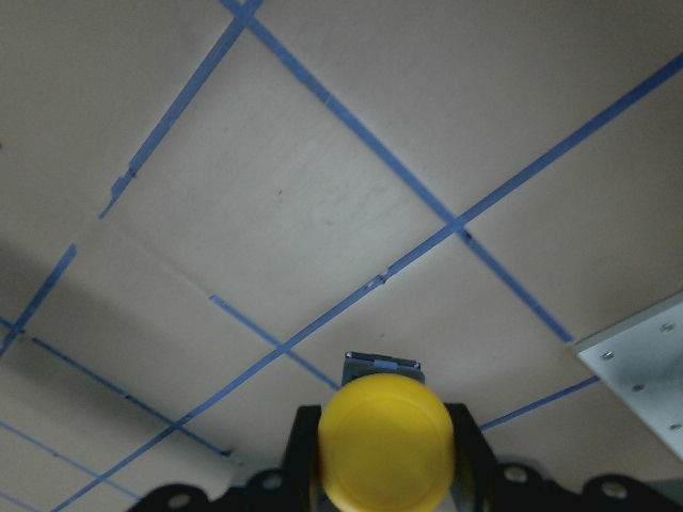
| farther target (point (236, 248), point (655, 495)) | point (236, 248) |
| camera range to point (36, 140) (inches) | 17.6 |
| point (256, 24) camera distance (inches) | 14.3 |
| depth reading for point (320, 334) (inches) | 21.6 |
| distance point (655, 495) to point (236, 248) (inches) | 16.9 |
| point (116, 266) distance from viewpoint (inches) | 20.7 |
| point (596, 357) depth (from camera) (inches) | 19.9 |
